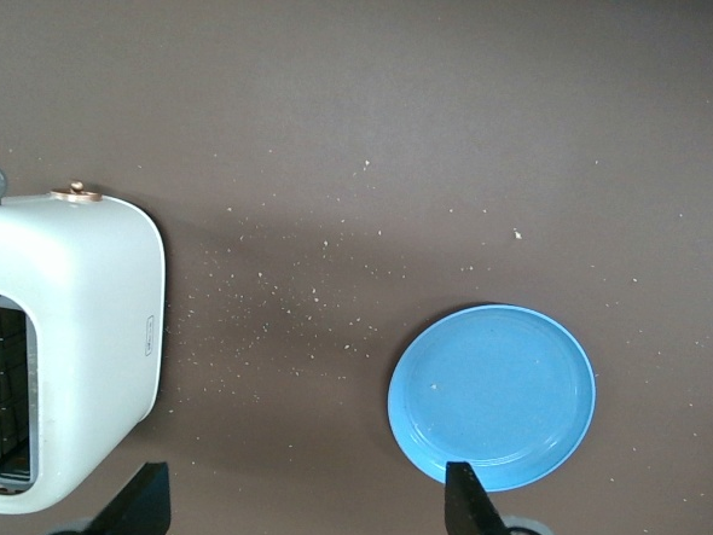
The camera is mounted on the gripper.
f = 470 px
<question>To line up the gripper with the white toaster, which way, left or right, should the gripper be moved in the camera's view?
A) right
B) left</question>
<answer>B) left</answer>
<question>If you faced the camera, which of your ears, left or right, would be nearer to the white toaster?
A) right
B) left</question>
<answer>A) right</answer>
